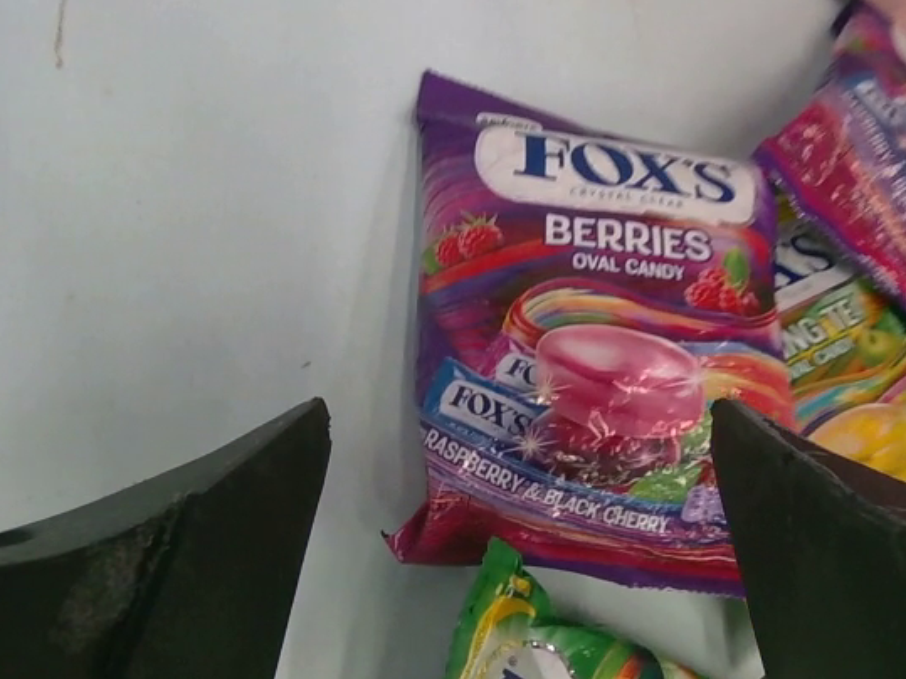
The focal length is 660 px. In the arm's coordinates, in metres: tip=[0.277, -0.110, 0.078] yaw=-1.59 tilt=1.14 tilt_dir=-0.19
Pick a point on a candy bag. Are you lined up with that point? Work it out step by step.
Candy bag: pixel (595, 291)
Spot straight below the gripper: (475, 429)
Offset right in the image ≈ 0.035 m
Offset up in the image ≈ 0.042 m
Image right, in the arm's axes = (cos(yaw), sin(yaw)) = (cos(-1.59), sin(-1.59)) = (-0.019, -1.000)
Image up, in the arm's axes = (-sin(yaw), cos(yaw)) = (1.000, -0.019)
Move = offset right × image right + offset up × image up = 0.035 × (-0.019, -1.000) + 0.042 × (1.000, -0.019) = (0.041, -0.036) m
Target = tip + move = (0.277, -0.110) + (0.041, -0.036) = (0.318, -0.146) m
Distance to move = √(0.041² + (-0.036)²) = 0.055 m
Lined up (within 0.02 m)? 0.055 ≥ 0.02, so no
